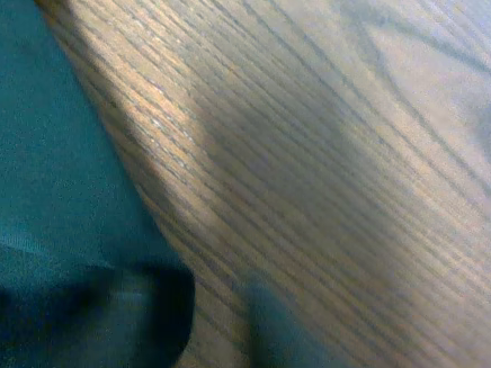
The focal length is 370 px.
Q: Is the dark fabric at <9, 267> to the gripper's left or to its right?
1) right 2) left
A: 2
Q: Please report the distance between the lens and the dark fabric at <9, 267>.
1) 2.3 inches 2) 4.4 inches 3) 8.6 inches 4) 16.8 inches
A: 2
